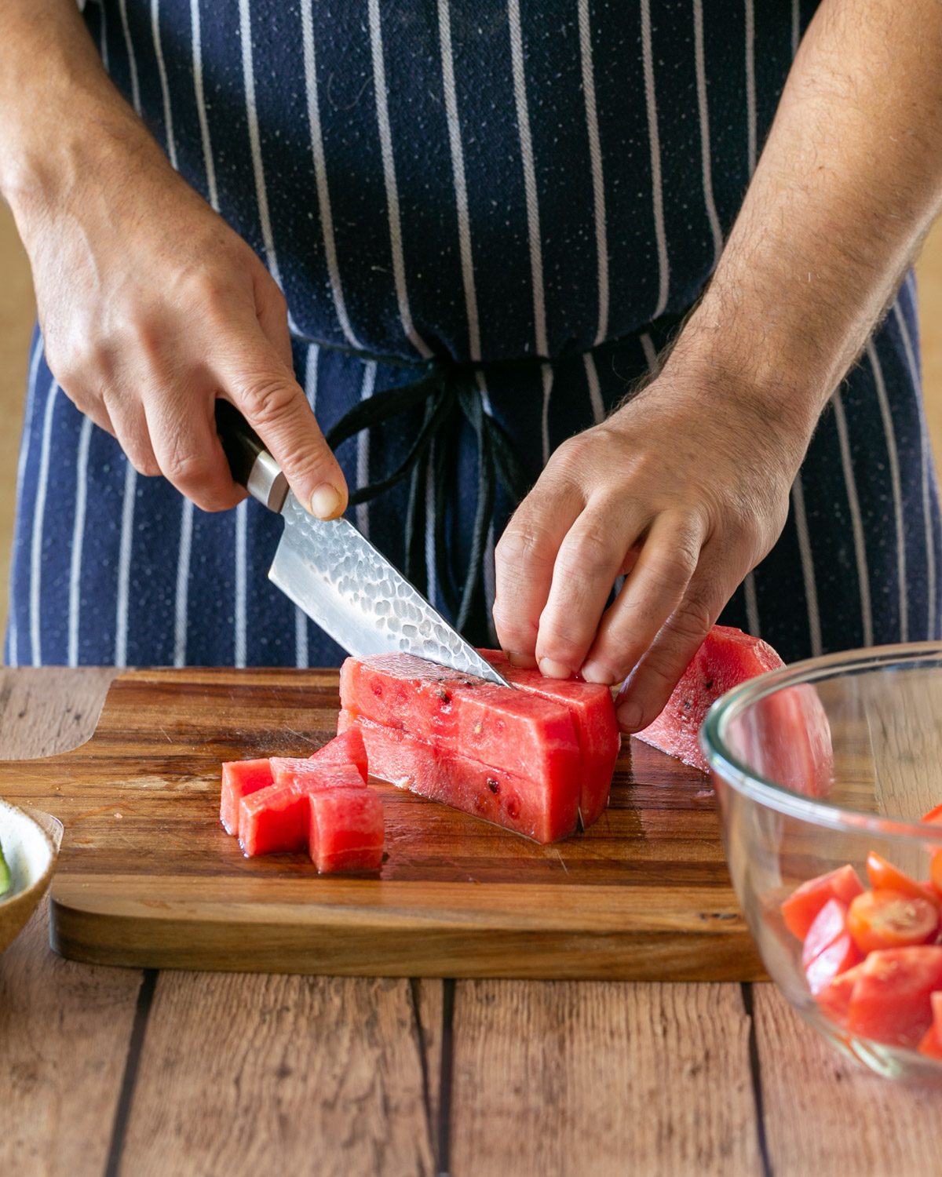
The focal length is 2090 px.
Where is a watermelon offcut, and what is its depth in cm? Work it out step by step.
Location: (761, 726)
Edge pixels: (680, 677), (831, 764)
Span in the image = sqrt((831 - 680)^2 + (764 - 677)^2) = 174 px
Actual span ≈ 6.6 cm
Distance from the camera = focal length * actual span / span in the image = 2090 * 6.6 / 174 = 79.3 cm
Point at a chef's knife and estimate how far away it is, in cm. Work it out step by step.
Location: (343, 570)
Edge pixels: (216, 402), (503, 685)
Span in the image = sqrt((503 - 216)^2 + (685 - 402)^2) = 403 px
Actual span ≈ 17.7 cm
Distance from the camera = focal length * actual span / span in the image = 2090 * 17.7 / 403 = 91.8 cm
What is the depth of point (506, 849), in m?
0.826
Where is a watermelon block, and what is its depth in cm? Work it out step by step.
Location: (465, 716)
Edge pixels: (341, 671), (578, 756)
Span in the image = sqrt((578 - 341)^2 + (756 - 671)^2) = 252 px
Actual span ≈ 10.4 cm
Distance from the camera = focal length * actual span / span in the image = 2090 * 10.4 / 252 = 86.3 cm
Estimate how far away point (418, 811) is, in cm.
86.1
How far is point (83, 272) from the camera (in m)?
0.921
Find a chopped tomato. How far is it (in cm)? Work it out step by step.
Location: (819, 897)
Edge pixels: (786, 922), (855, 871)
Span in the image = sqrt((855 - 786)^2 + (922 - 871)^2) = 86 px
Actual span ≈ 2.9 cm
Distance from the camera = focal length * actual span / span in the image = 2090 * 2.9 / 86 = 70.5 cm
